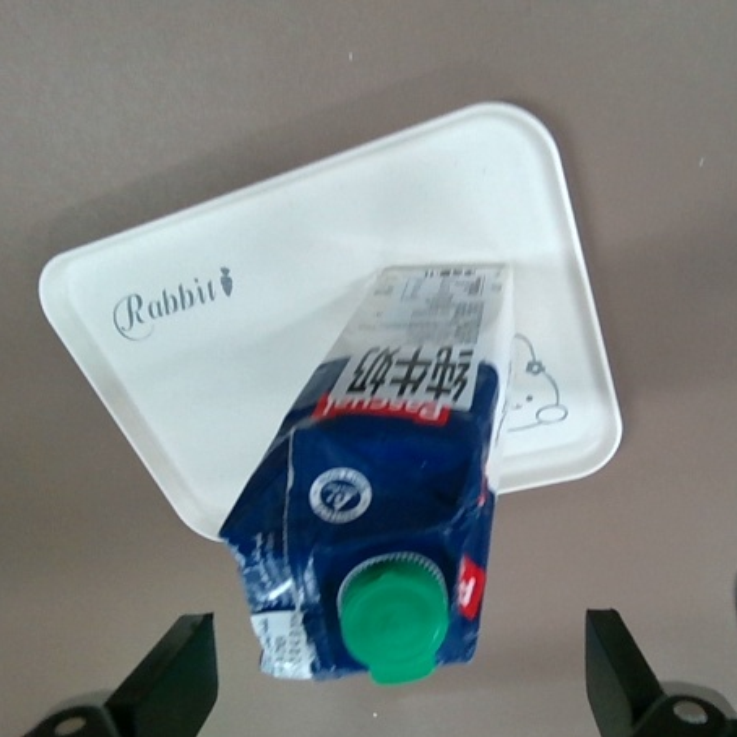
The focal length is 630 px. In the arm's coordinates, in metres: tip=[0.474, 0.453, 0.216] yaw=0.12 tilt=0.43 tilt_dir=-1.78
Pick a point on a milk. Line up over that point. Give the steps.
Milk: pixel (390, 487)
Where the gripper would land: (407, 591)
Gap right in the picture ≈ -0.008 m
Gap up in the picture ≈ 0.017 m
Picture right, in the arm's axes = (cos(yaw), sin(yaw)) = (cos(0.12), sin(0.12)) = (0.993, 0.120)
Picture up, in the arm's axes = (-sin(yaw), cos(yaw)) = (-0.120, 0.993)
Move = gap right * picture right + gap up * picture up = -0.008 * (0.993, 0.120) + 0.017 * (-0.120, 0.993) = (-0.010, 0.016) m
New position = tip + move = (0.474, 0.453) + (-0.010, 0.016) = (0.464, 0.469) m
Distance to move = sqrt((-0.010)^2 + 0.016^2) = 0.019 m
Lined up before moving (within 0.02 m)? 0.019 < 0.02, so yes
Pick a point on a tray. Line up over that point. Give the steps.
Tray: pixel (309, 244)
Where the gripper would land: (407, 591)
Gap right in the picture ≈ -0.086 m
Gap up in the picture ≈ 0.037 m
Picture right, in the arm's axes = (cos(yaw), sin(yaw)) = (cos(0.12), sin(0.12)) = (0.993, 0.120)
Picture up, in the arm's axes = (-sin(yaw), cos(yaw)) = (-0.120, 0.993)
Move = gap right * picture right + gap up * picture up = -0.086 * (0.993, 0.120) + 0.037 * (-0.120, 0.993) = (-0.090, 0.026) m
New position = tip + move = (0.474, 0.453) + (-0.090, 0.026) = (0.384, 0.479) m
Distance to move = sqrt((-0.090)^2 + 0.026^2) = 0.094 m
Lined up before moving (within 0.02 m)? 0.094 >= 0.02, so no
